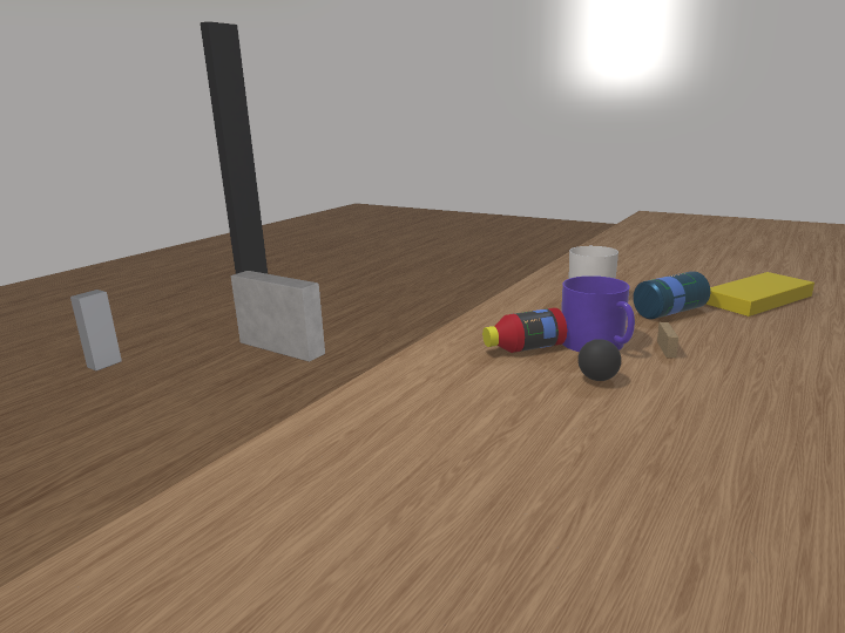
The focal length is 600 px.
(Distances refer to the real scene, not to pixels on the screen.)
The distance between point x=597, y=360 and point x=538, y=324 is 13 cm.
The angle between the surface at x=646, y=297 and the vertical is 0°.
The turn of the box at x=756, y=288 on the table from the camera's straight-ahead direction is 60°.
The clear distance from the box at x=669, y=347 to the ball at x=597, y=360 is 10 cm.
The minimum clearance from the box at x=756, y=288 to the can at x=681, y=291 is 3 cm.
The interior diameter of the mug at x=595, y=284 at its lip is 9 cm.
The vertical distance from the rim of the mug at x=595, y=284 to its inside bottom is 9 cm.
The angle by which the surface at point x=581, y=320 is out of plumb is 1°.
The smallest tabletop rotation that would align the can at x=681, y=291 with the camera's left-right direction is 27°.
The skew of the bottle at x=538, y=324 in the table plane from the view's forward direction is 72°.
